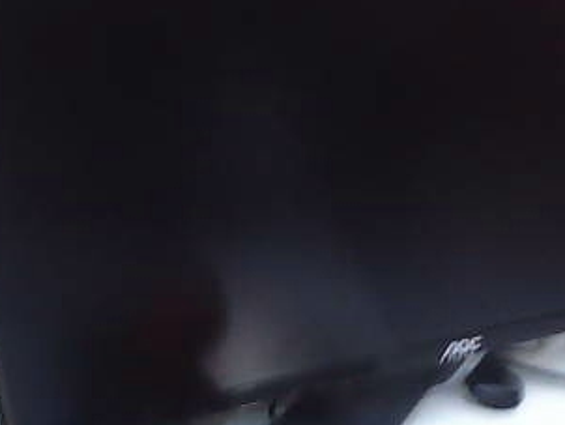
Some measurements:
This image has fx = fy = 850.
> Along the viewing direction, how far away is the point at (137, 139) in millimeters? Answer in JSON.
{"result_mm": 401}
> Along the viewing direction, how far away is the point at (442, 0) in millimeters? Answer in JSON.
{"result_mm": 436}
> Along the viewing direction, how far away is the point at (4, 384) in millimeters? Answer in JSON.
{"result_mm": 418}
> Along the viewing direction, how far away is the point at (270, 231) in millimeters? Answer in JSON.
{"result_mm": 446}
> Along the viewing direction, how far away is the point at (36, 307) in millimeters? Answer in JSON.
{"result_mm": 410}
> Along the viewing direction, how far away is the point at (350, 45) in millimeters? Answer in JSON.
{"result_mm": 426}
